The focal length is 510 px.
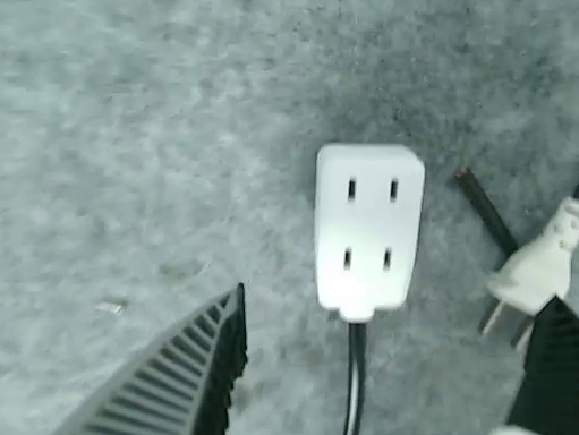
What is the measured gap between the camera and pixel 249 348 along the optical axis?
16.9 centimetres

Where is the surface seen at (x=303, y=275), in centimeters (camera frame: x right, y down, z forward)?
(0.4, 1.8, 16.1)

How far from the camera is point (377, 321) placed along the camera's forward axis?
0.550 ft

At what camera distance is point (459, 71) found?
0.138 meters

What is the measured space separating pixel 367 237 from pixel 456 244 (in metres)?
0.043

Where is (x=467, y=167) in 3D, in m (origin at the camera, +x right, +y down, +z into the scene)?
(0.051, -0.015, 0.148)

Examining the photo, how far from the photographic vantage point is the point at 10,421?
0.181 metres

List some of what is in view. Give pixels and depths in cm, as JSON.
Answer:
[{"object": "white outlet socket", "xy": [368, 227], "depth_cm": 12.7}, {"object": "white two-prong plug", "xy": [535, 273], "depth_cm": 14.9}]

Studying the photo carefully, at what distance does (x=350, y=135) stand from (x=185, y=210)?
0.176ft

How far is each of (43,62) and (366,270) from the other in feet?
0.342

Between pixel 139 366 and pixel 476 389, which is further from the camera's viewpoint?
pixel 476 389

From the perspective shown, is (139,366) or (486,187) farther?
(486,187)

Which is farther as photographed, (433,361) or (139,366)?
(433,361)

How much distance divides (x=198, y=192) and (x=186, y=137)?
0.016 meters

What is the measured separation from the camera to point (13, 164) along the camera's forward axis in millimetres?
151

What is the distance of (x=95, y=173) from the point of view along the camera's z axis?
0.496ft

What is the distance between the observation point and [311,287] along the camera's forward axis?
0.162 meters

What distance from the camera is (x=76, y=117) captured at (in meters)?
0.146
